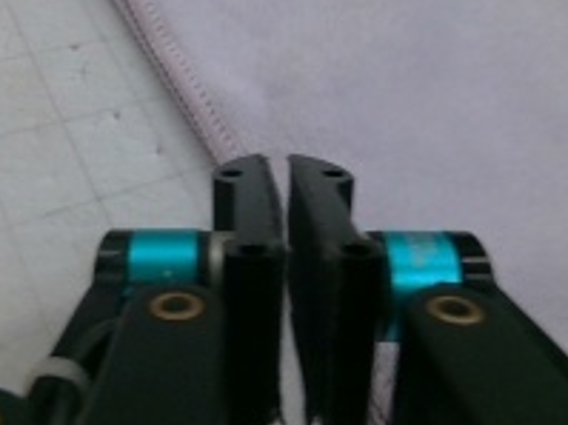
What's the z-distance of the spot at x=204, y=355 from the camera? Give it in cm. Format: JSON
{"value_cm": 6.3}

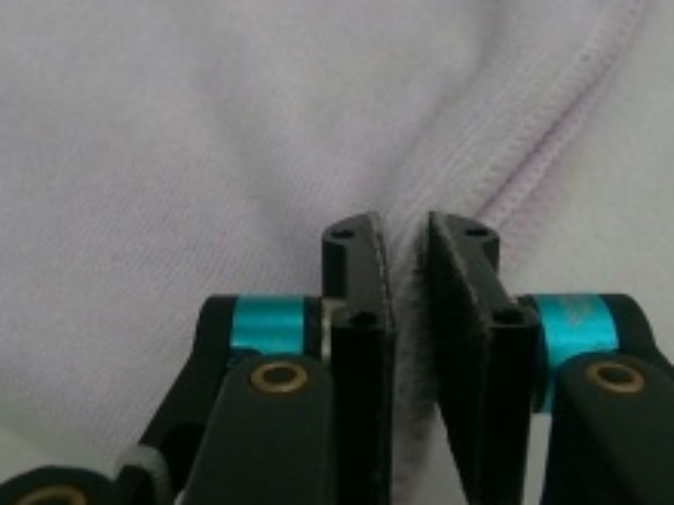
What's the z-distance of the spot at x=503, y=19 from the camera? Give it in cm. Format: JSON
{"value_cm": 13.6}

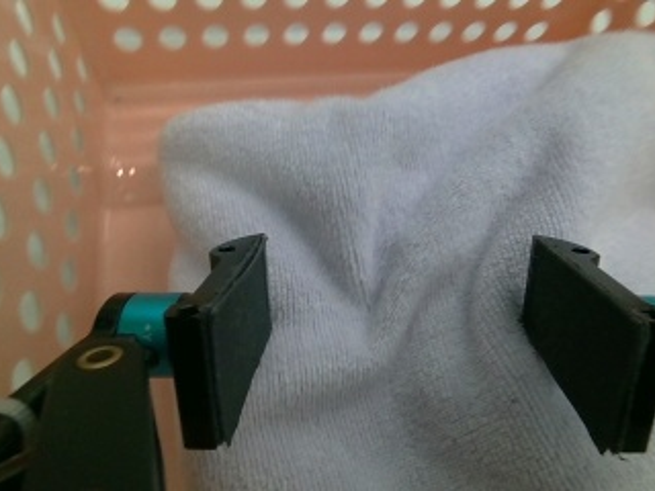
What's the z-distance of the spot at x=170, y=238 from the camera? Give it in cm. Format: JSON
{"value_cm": 15.5}

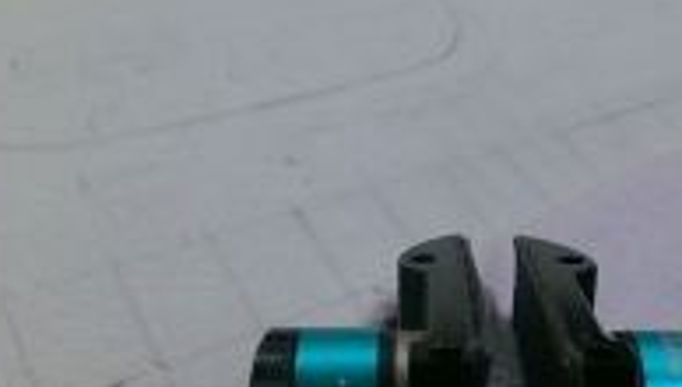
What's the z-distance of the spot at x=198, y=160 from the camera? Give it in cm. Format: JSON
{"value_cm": 17.2}

